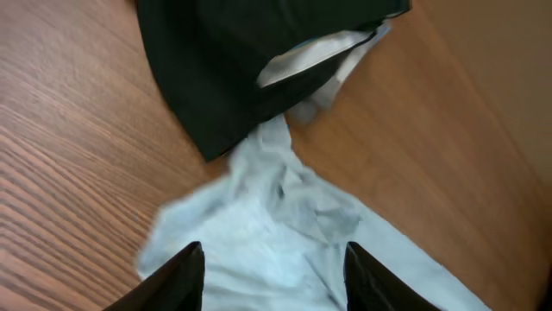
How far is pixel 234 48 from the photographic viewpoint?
0.618 ft

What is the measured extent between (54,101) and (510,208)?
76.1cm

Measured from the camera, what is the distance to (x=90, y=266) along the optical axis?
0.23 meters

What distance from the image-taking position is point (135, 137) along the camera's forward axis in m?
0.25

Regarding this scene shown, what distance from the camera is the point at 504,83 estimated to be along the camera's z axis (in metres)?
0.56

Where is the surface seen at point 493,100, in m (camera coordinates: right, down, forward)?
(0.439, -0.112, 0.559)

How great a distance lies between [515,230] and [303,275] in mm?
532

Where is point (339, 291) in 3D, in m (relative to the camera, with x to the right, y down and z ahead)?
(0.076, 0.163, 0.337)

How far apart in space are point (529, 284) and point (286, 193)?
638 mm

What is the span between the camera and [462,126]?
50.4 cm

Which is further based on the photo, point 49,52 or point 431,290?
point 431,290

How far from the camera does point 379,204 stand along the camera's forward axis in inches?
15.52

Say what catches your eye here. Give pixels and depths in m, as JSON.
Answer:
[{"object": "shirt", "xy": [285, 225], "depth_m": 0.309}]

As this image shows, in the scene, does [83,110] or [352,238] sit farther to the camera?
[352,238]

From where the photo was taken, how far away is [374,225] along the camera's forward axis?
38.3 centimetres

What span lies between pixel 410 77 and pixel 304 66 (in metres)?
0.28

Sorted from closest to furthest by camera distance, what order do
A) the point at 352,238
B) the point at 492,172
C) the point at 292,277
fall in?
the point at 292,277, the point at 352,238, the point at 492,172

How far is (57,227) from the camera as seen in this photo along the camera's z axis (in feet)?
0.73
